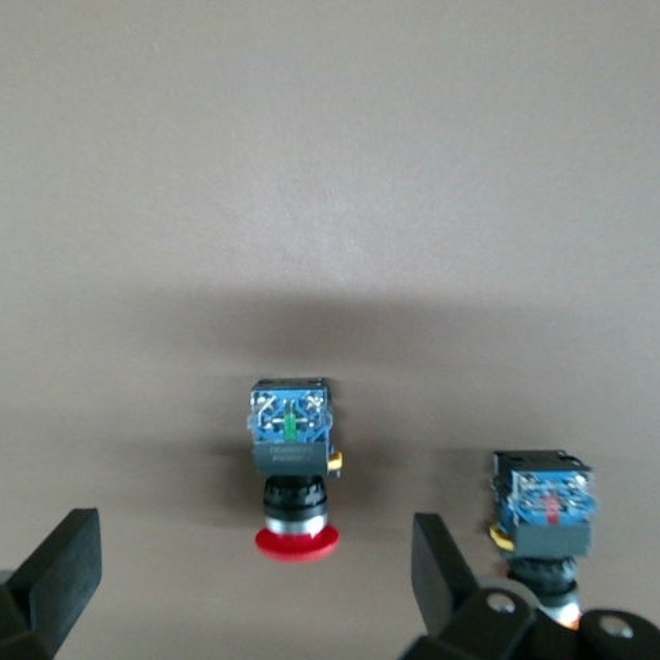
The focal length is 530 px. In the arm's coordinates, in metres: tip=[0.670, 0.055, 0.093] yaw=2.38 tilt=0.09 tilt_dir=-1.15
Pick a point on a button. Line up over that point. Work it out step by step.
Button: pixel (294, 476)
Going straight down, the gripper lands at: (282, 457)
Error right in the picture ≈ 0.005 m
Error up in the picture ≈ -0.010 m
Picture right, in the arm's axes = (cos(yaw), sin(yaw)) = (cos(2.38), sin(2.38)) = (-0.724, 0.690)
Picture up, in the arm's axes = (-sin(yaw), cos(yaw)) = (-0.690, -0.724)
Move = error right · picture right + error up · picture up = 0.005 · (-0.724, 0.690) + (-0.010) · (-0.690, -0.724) = (0.003, 0.011) m
New position = tip + move = (0.670, 0.055) + (0.003, 0.011) = (0.673, 0.066) m
Length of the move = √(0.003² + 0.011²) = 0.011 m
Lined up already (within 0.02 m)? 0.011 < 0.02, so yes
